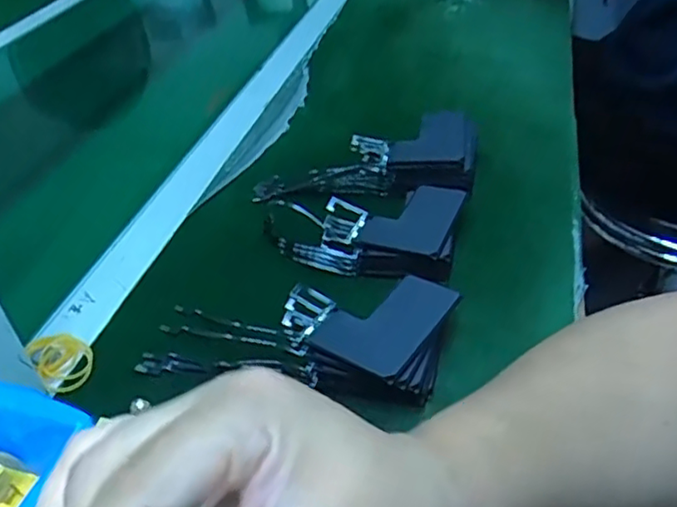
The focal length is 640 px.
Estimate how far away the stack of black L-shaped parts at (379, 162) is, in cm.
51.8
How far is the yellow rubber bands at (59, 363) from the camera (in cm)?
39.4
